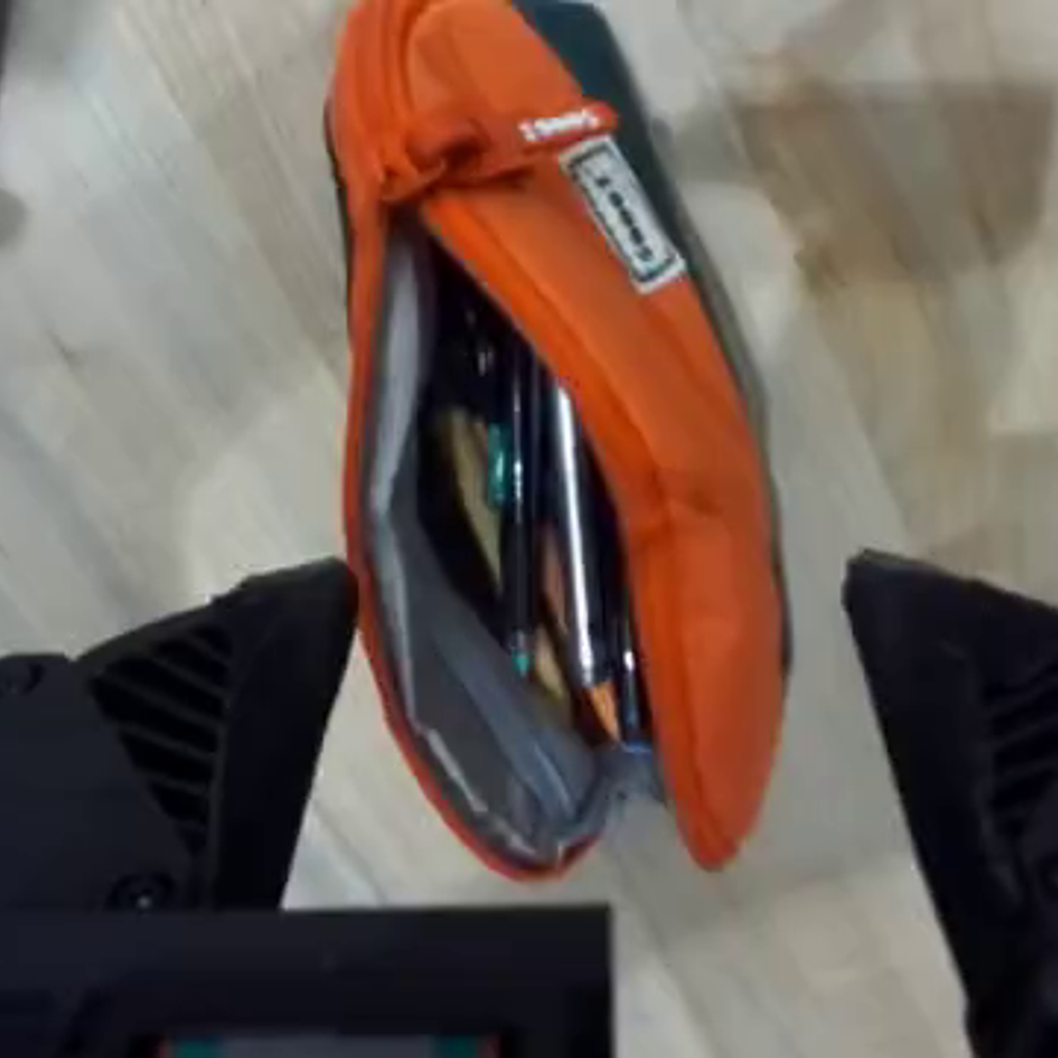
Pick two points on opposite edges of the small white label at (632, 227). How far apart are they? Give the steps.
Actual size: about 3.6 cm
Opposite edges: (583, 144), (665, 283)
Apparent size = sqrt((665 - 583)^2 + (283 - 144)^2) = 161 px
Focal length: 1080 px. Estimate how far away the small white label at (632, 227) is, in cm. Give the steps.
Depth = focal length * actual size / apparent size = 1080 * 3.6 / 161 = 24.1 cm
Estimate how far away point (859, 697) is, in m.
0.336
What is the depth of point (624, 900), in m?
0.379
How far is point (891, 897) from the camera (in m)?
0.363
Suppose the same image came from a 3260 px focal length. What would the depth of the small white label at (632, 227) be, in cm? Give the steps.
Depth = focal length * actual size / apparent size = 3260 * 3.6 / 161 = 72.9 cm
